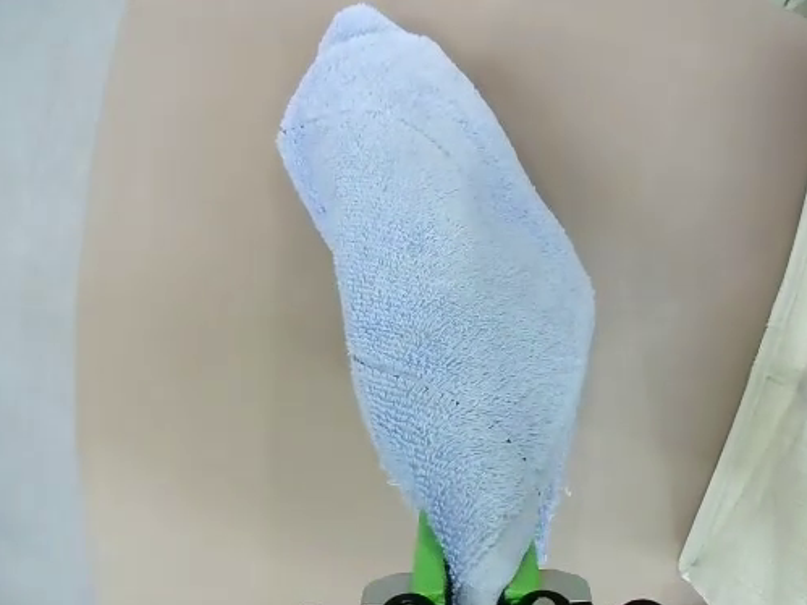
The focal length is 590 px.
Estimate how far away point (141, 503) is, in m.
0.342
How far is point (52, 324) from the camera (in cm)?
112.7
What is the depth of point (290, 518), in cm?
33.5
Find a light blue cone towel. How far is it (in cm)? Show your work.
Position in the image: (445, 314)
Opposite edges: (356, 388), (592, 318)
Size in pixels = sqrt((592 - 356)^2 + (388 - 318)^2) = 246 px
Real size: about 7.0 cm
Distance = focal length * real size / size in pixels = 590 * 7.0 / 246 = 16.8 cm
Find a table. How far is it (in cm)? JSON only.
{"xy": [186, 478], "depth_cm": 33.2}
